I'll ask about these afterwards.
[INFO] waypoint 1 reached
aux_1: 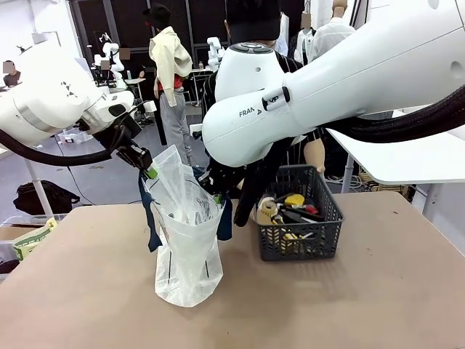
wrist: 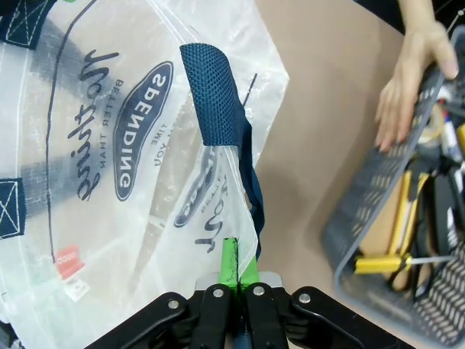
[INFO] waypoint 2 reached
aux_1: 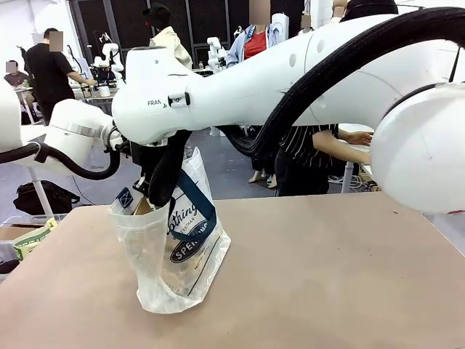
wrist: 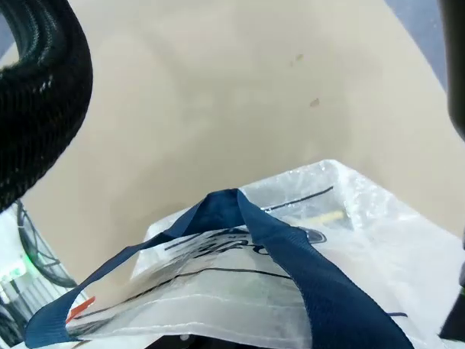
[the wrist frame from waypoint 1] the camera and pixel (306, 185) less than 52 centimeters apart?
yes
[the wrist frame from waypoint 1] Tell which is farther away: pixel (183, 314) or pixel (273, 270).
pixel (273, 270)
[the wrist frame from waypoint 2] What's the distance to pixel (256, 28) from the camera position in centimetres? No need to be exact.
about 29 centimeters
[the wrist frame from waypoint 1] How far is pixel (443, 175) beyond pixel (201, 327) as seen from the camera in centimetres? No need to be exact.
about 20 centimeters
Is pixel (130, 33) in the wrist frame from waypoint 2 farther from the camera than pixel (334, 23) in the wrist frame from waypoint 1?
no
